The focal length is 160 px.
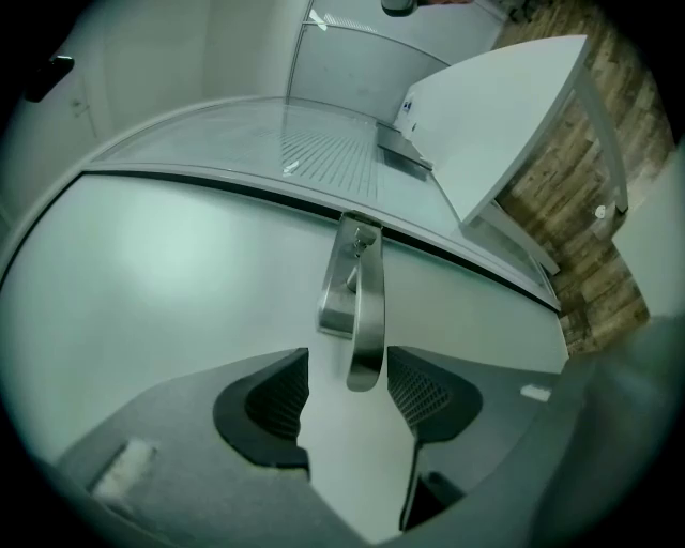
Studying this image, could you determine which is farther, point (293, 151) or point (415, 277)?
point (293, 151)

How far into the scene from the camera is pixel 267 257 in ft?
0.609

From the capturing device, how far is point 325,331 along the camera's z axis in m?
0.157

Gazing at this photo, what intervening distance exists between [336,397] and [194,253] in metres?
0.227

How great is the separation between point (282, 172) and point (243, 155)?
148 mm

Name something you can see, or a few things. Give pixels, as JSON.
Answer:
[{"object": "handle", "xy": [365, 310]}]

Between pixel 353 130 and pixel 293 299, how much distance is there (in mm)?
965

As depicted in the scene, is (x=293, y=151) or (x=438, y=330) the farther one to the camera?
(x=293, y=151)

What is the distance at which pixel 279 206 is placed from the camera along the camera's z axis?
0.246 metres

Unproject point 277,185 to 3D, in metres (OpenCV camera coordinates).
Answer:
(-0.109, -0.141, 0.235)

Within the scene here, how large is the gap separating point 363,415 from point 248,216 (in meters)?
0.285

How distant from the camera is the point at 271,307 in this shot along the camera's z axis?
0.512ft

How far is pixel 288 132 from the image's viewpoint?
1.480ft

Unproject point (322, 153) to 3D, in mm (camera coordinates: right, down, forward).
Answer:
(-62, -337, 399)

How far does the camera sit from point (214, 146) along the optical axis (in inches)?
11.24

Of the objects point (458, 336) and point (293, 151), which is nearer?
point (458, 336)

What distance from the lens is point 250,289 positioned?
0.159 meters

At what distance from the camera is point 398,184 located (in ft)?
1.405
